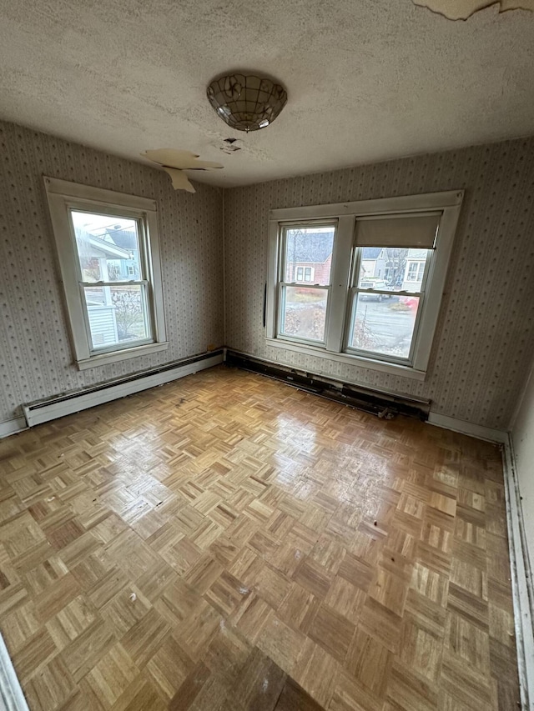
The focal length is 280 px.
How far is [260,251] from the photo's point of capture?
346cm

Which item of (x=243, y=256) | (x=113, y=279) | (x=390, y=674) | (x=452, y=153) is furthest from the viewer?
(x=243, y=256)

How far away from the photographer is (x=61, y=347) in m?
2.53

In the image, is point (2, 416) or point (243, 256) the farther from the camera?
point (243, 256)

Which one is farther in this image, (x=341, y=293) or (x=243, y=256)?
(x=243, y=256)

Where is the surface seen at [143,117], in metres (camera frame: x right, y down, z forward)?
(-0.80, -1.54, 1.83)

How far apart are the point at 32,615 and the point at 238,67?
2.56 metres

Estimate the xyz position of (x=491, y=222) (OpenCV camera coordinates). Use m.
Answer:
(1.69, -1.01, 2.13)

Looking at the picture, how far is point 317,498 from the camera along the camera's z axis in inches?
70.6

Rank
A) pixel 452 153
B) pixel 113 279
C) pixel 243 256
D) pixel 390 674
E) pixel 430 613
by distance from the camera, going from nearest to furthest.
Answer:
pixel 390 674 < pixel 430 613 < pixel 452 153 < pixel 113 279 < pixel 243 256

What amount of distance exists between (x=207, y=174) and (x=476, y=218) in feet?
8.39

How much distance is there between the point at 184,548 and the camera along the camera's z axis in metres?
1.46

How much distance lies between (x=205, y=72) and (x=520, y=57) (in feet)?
4.55

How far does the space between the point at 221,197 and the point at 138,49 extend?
2.46m

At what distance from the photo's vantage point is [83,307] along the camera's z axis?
102 inches

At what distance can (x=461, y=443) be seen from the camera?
2385 millimetres

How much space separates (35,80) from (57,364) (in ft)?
6.46

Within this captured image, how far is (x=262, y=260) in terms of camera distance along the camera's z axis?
347 cm

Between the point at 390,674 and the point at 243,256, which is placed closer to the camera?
the point at 390,674

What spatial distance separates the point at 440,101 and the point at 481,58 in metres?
0.35

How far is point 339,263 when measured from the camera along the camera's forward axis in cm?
290

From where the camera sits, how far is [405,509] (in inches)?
68.2

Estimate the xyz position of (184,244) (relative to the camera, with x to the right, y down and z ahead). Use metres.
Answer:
(-0.97, -1.31, 3.34)
